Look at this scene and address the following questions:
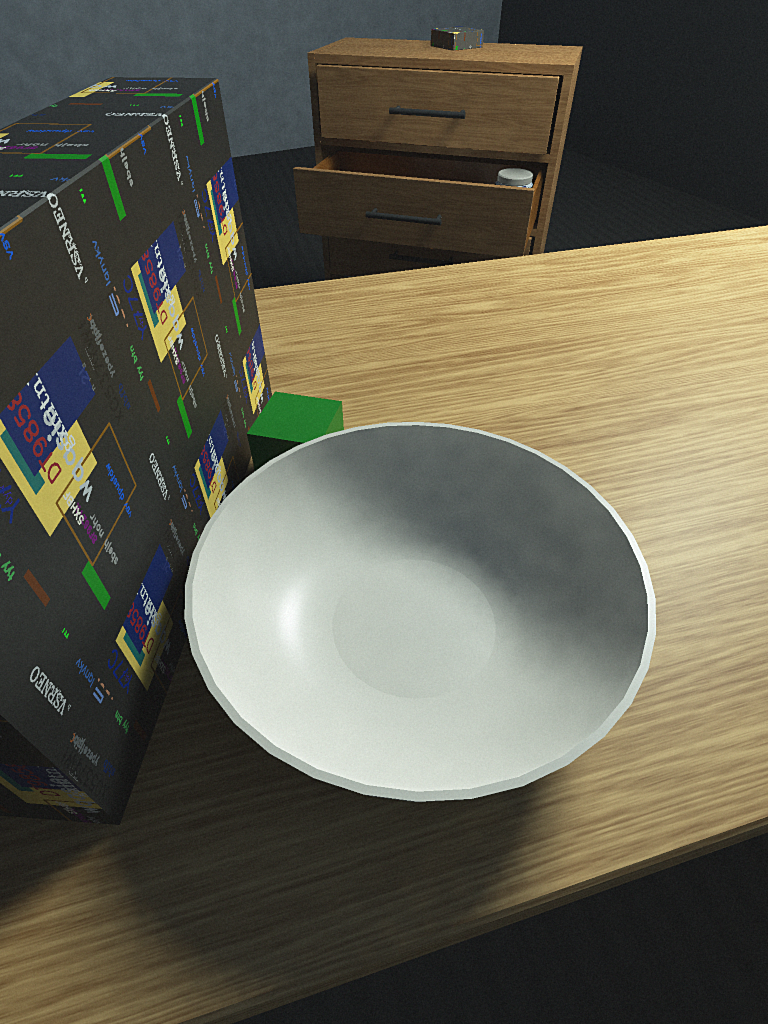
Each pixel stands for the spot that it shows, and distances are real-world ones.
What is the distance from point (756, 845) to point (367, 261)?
1.374 metres

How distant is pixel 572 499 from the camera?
0.287 meters

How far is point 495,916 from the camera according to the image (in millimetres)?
204

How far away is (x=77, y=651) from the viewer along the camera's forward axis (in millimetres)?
189

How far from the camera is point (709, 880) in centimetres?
79.2

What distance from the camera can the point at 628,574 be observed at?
0.828ft

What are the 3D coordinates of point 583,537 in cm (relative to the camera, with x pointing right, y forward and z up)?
(9.7, 28.1, -1.2)

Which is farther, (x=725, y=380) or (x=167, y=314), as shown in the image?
(x=725, y=380)

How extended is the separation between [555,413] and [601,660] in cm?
21.7

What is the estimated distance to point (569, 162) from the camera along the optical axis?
3139 millimetres

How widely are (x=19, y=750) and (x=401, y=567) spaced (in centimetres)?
18.4

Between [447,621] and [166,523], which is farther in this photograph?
[447,621]

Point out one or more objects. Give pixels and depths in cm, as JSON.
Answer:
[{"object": "bowl", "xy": [420, 611], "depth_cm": 28.8}]

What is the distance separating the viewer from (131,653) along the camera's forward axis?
22.6 cm

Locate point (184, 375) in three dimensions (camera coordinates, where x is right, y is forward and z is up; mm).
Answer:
(-91, 264, 63)

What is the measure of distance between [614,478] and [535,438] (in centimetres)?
5.8

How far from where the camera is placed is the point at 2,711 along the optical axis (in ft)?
0.509

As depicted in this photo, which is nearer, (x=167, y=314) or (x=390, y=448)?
(x=167, y=314)
